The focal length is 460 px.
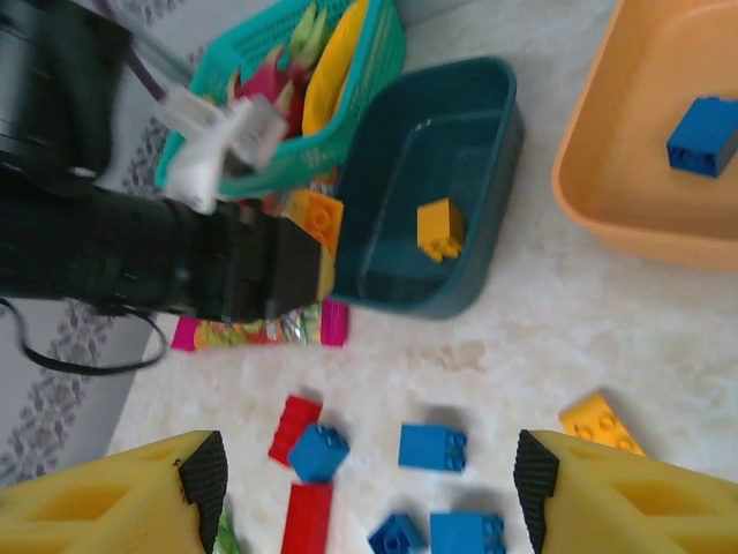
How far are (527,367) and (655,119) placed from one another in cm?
22.0

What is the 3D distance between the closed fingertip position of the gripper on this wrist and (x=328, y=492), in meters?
0.338

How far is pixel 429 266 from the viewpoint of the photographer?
42.9 cm

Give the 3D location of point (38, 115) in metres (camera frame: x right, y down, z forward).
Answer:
(-0.121, -0.061, 0.165)

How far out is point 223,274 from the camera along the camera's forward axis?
0.232 meters

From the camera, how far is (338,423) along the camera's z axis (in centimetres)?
42.6

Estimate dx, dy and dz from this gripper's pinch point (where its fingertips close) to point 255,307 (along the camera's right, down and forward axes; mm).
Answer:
(-65, -21, 162)

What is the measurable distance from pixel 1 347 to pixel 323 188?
1.565ft

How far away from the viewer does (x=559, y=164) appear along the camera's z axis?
317 millimetres

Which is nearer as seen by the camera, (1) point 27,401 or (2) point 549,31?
(2) point 549,31

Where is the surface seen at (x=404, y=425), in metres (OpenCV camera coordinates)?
(0.027, 0.111, 0.350)

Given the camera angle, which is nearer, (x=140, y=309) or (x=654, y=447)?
(x=140, y=309)

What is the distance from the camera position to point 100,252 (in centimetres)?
19.8

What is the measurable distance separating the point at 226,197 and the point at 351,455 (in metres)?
0.366

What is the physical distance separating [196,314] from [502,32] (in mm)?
448

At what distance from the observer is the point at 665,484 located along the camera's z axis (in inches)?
2.70

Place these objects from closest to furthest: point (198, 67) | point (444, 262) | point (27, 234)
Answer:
point (27, 234) < point (444, 262) < point (198, 67)

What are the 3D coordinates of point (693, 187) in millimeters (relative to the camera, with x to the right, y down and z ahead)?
(231, -67, 319)

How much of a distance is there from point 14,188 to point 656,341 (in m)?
0.363

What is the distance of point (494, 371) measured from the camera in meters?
0.358

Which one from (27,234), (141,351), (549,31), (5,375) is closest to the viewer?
(27,234)

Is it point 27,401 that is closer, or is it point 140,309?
point 140,309

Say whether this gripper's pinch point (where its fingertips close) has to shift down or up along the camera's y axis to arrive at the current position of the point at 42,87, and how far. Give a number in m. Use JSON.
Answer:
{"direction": "up", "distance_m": 0.106}

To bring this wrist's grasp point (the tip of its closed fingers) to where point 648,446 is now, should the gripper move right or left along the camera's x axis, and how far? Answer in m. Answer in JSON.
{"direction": "right", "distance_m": 0.175}

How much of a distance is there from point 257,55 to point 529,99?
1.452 ft

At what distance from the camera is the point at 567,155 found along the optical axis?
1.059 feet

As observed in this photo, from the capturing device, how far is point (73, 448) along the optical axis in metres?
0.652
